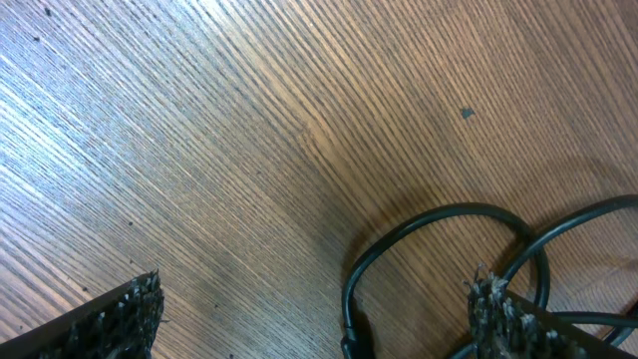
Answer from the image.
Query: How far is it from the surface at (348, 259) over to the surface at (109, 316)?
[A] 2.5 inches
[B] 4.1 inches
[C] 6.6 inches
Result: B
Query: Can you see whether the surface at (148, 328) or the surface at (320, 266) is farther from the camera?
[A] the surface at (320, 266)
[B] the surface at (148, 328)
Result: A
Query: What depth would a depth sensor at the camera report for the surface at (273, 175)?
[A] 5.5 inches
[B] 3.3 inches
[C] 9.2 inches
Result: A
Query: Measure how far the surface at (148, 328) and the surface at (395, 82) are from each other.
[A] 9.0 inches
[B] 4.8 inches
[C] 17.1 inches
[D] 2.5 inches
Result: B
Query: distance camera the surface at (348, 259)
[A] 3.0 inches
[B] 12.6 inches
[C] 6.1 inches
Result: C
